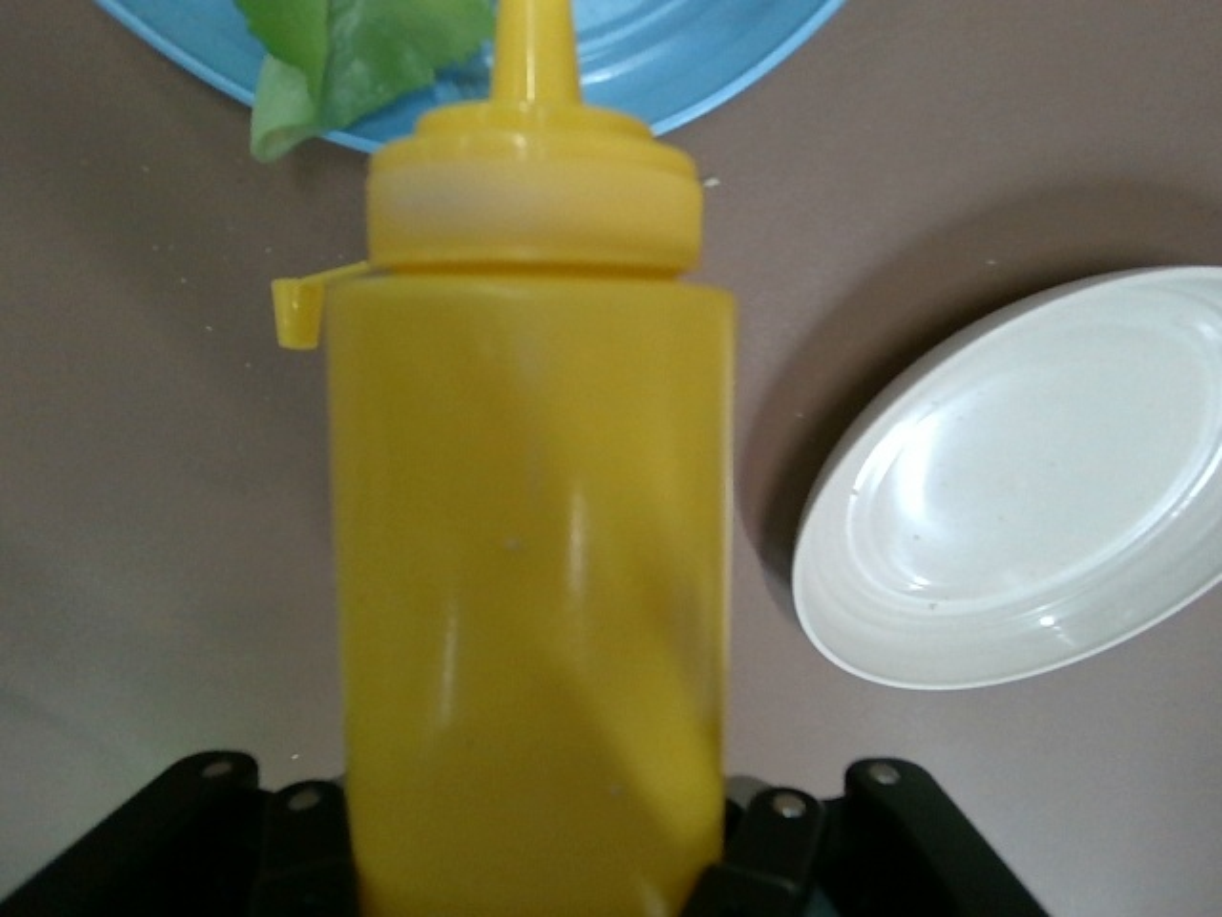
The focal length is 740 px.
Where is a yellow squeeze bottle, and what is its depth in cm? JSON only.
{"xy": [527, 371], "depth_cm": 7.0}
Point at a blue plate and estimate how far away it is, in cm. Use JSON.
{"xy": [663, 62], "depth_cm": 16.8}
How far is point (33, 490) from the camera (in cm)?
23.0
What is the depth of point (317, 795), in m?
0.10
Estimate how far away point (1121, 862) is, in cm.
57.1
